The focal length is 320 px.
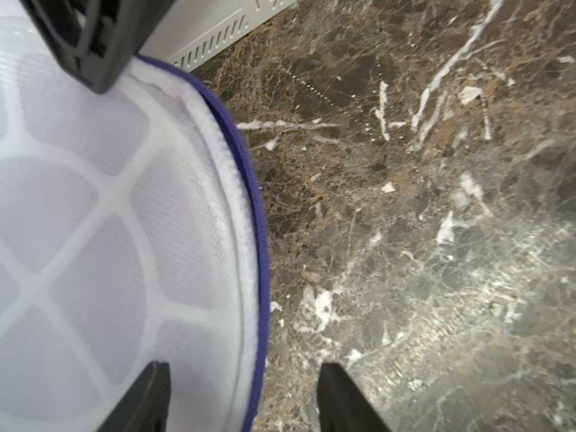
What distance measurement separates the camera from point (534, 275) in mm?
211

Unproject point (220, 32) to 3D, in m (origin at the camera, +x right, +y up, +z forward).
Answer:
(-0.049, 0.123, 0.215)

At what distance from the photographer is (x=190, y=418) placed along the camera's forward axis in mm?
97

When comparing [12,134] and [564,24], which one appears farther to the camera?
[564,24]

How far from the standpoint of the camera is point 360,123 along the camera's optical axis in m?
0.22

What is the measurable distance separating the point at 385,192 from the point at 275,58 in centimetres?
11.9

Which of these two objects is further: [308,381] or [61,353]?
[308,381]

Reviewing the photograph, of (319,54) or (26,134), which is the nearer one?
(26,134)

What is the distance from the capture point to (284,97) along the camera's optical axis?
228mm

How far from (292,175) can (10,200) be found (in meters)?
0.16

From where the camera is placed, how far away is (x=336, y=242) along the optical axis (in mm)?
223

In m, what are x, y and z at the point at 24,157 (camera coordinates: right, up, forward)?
(-0.088, 0.018, 0.094)

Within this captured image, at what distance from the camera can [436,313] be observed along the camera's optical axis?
216mm

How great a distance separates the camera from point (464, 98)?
21.6 cm

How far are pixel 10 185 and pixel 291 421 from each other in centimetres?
21.2

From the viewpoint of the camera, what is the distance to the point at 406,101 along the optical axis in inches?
8.65

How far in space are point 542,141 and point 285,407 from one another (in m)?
0.22

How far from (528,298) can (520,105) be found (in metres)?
0.11

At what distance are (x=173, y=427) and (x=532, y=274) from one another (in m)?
0.21

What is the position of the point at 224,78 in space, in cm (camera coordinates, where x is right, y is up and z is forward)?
(-5.0, 9.9, 23.4)

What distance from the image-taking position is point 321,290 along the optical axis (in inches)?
8.79
